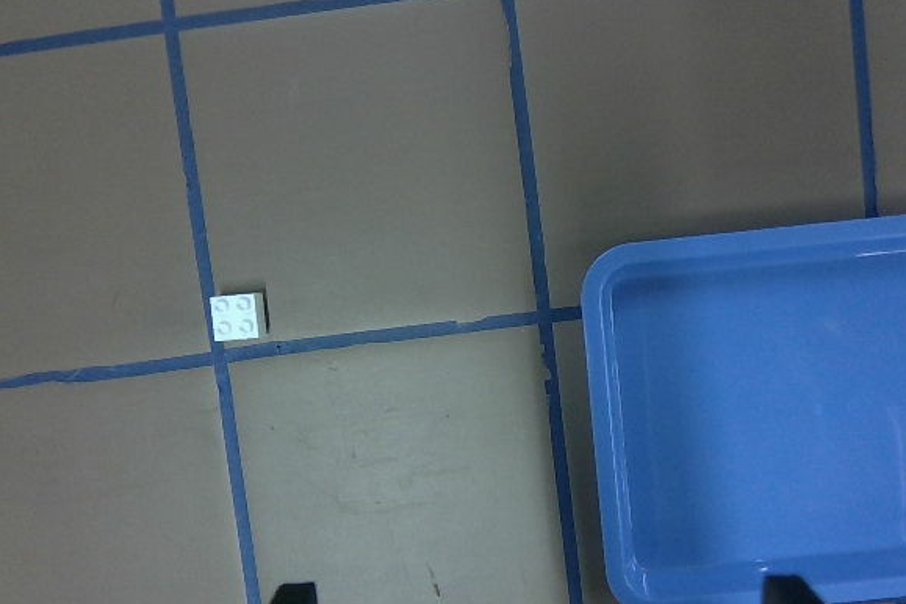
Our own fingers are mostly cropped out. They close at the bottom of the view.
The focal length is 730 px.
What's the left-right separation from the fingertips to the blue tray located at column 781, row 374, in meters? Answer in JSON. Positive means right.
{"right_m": 0.205}
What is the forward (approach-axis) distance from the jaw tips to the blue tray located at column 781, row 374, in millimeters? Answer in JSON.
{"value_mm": 369}
